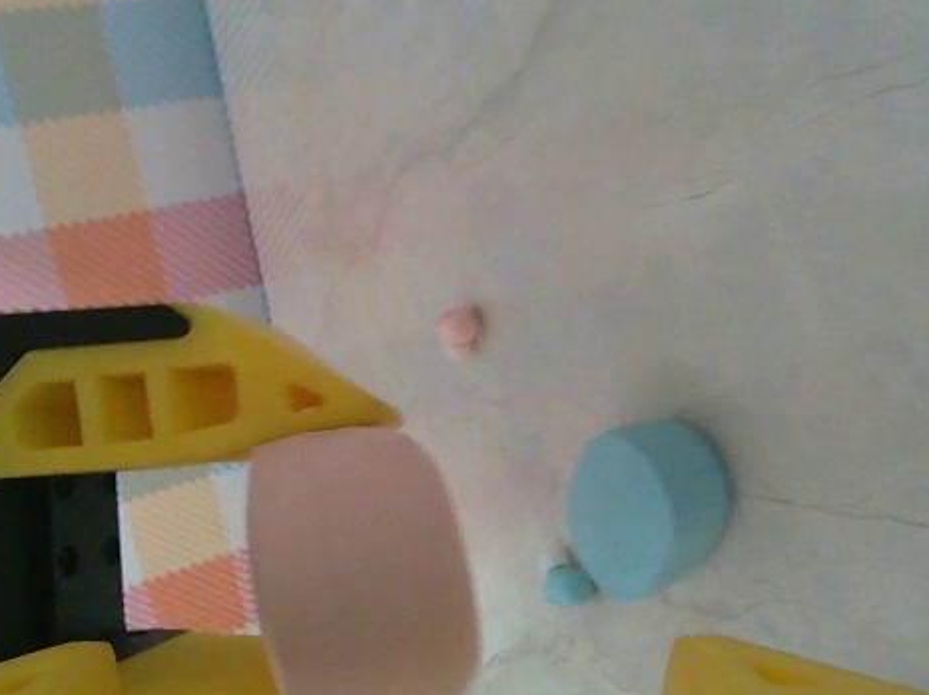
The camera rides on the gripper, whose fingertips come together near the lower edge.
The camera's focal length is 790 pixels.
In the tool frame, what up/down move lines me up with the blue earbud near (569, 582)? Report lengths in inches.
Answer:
Down by 4.8 in.
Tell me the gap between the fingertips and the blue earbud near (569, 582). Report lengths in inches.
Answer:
Roughly 8.4 in.
